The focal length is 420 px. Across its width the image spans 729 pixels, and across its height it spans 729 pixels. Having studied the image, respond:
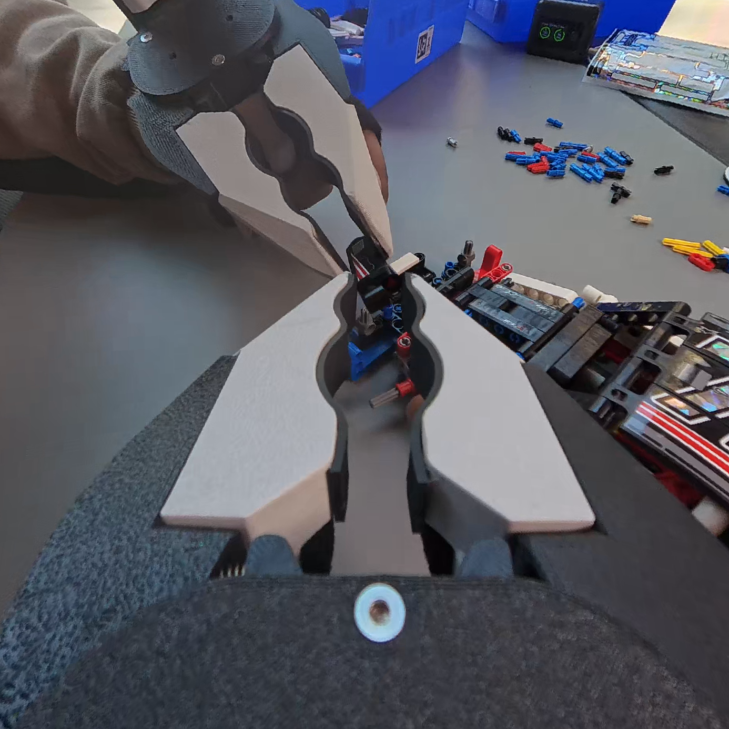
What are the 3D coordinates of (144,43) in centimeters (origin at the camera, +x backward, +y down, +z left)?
(-18.1, -14.7, 9.9)

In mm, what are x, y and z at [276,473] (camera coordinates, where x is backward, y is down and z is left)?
(-73, 17, 14)

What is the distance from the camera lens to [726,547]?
0.126m

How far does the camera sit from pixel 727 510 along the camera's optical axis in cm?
12.1

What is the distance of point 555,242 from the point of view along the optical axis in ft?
0.930

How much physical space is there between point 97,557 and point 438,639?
0.047 m

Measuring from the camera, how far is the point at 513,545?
65 millimetres

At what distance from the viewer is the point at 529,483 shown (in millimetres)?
70

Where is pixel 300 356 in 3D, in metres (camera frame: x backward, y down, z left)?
(-0.097, -0.003, 0.014)

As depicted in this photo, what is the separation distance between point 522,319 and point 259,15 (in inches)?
6.93

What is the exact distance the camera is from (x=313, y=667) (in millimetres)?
50

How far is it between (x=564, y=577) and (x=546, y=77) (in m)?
0.577

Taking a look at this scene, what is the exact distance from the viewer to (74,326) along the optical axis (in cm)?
24.5

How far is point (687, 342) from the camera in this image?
0.146m

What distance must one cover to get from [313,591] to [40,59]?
0.369m

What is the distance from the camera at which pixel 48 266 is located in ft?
0.894

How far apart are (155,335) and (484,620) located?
0.764ft
